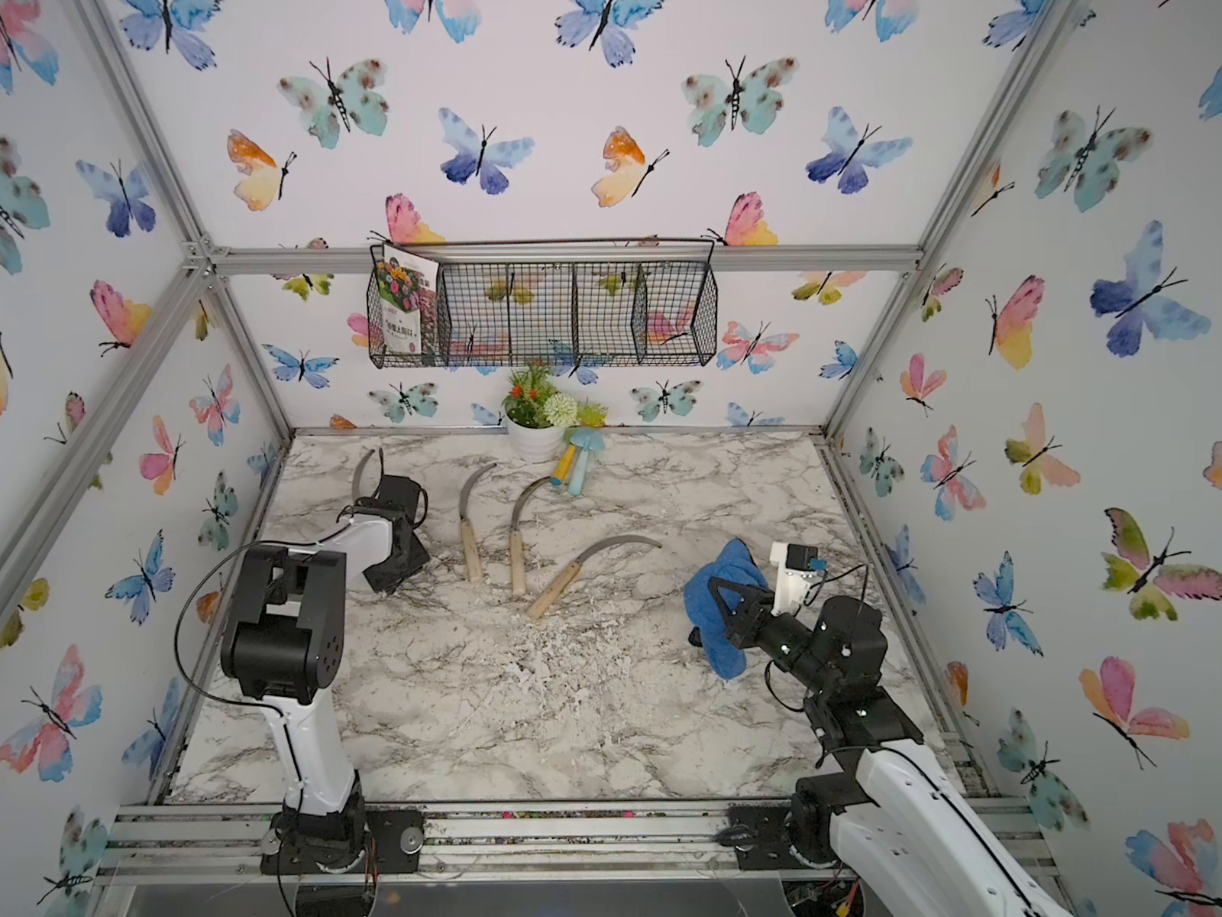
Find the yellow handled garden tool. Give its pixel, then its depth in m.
(564, 463), 1.154 m
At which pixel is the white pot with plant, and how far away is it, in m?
(539, 417), 1.071 m
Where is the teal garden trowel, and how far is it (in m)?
(587, 438), 1.191 m
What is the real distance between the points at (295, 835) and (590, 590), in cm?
54.7
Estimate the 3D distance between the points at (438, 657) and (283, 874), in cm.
33.3
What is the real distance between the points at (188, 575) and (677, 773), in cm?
80.5
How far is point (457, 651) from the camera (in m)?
0.923
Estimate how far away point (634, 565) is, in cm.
102.5
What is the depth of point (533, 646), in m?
0.929
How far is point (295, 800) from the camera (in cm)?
62.4
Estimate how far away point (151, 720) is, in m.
0.854
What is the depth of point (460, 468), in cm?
117.2
